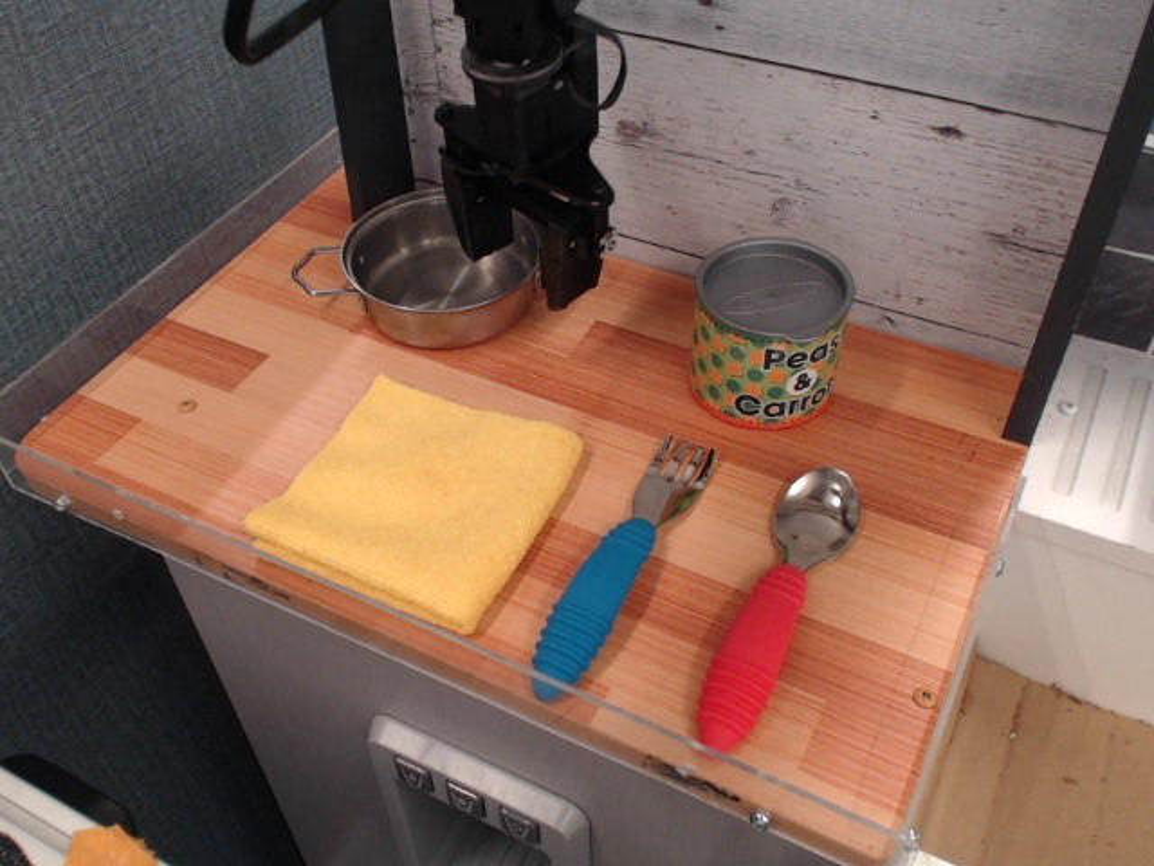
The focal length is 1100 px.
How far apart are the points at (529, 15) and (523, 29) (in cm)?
0.6
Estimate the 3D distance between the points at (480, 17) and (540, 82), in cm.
3.2
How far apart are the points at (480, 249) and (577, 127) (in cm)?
8.5
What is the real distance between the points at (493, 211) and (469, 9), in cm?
11.5
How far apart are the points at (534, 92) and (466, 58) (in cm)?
2.9
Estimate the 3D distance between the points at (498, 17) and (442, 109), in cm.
8.5
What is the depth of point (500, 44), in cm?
41.6
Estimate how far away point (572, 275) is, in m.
0.484
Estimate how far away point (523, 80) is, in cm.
41.8
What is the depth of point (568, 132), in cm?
45.8
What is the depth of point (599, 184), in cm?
44.5
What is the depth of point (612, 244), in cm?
45.9
